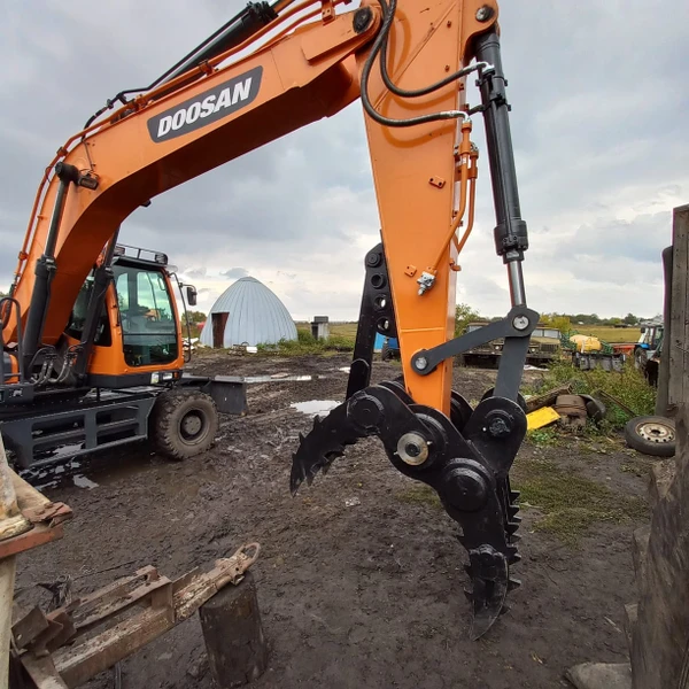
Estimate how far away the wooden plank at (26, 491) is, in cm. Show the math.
Opposite edges: (10, 470), (52, 504)
Actual span ≈ 15.9 cm
Span in the image = √((52 − 10)² + (504 − 470)²) = 54 px
Focal length ≈ 410 px
Depth = focal length × actual span ÷ span in the image = 410 × 15.9 ÷ 54 = 120.7 cm
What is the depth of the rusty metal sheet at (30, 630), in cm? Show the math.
Opposite edges: (13, 641), (45, 614)
Actual span ≈ 14.0 cm
Span in the image = √((45 − 13)² + (641 − 614)²) = 42 px
Depth = focal length × actual span ÷ span in the image = 410 × 14.0 ÷ 42 = 136.7 cm
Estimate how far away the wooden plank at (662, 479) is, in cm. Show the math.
Opposite edges: (659, 460), (655, 504)
Actual span ≈ 14.2 cm
Span in the image = √((659 − 655)² + (504 − 460)²) = 44 px
Depth = focal length × actual span ÷ span in the image = 410 × 14.2 ÷ 44 = 132.3 cm
